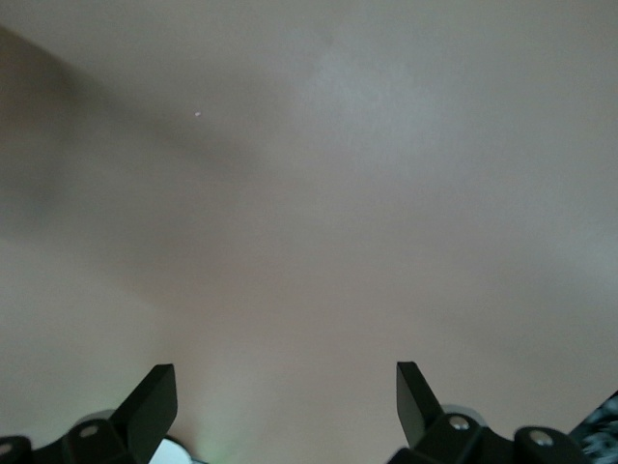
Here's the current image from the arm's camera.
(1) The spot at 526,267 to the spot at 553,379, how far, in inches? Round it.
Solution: 10
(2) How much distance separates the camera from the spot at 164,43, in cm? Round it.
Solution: 42
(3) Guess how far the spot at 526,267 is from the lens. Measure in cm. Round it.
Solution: 56
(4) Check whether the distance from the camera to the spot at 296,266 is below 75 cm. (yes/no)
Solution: Yes.
